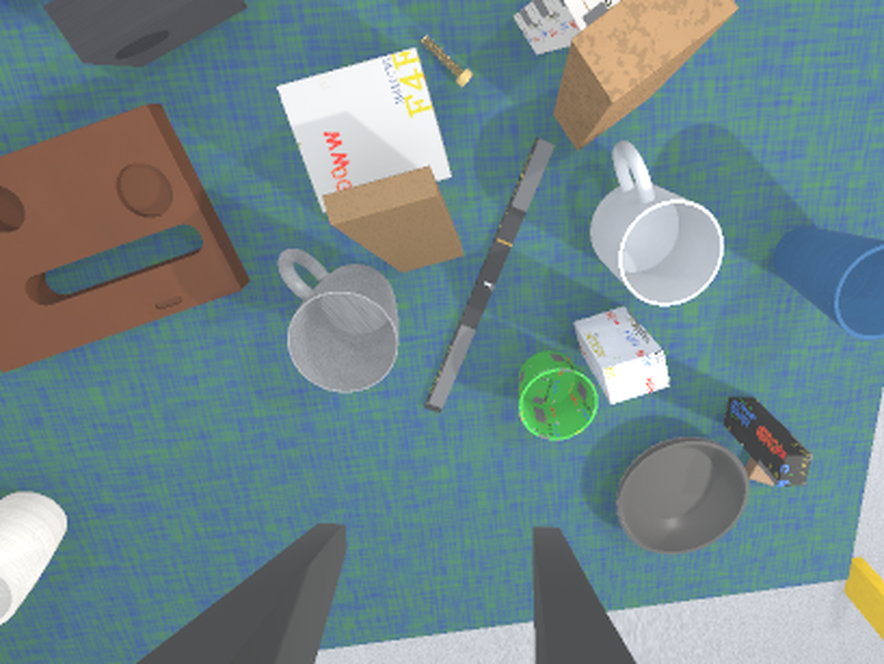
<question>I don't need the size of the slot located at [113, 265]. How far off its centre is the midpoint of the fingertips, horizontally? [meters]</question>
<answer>0.24 m</answer>
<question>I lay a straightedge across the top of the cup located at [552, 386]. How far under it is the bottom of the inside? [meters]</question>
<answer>0.05 m</answer>
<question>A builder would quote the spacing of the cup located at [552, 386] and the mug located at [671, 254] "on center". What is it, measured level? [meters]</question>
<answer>0.15 m</answer>
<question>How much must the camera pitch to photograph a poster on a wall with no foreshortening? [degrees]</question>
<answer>70°</answer>
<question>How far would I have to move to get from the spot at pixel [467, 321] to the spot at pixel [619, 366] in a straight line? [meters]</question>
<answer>0.14 m</answer>
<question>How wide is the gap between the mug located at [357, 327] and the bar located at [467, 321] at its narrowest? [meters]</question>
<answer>0.05 m</answer>
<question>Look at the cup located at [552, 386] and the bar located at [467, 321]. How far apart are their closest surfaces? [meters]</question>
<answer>0.05 m</answer>
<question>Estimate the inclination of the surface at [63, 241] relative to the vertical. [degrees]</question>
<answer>90°</answer>
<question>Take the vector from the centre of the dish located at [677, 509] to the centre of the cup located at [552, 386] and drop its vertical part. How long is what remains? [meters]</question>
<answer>0.18 m</answer>
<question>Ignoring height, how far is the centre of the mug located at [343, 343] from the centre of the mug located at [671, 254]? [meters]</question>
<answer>0.24 m</answer>
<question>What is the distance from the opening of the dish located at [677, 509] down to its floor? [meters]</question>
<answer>0.03 m</answer>
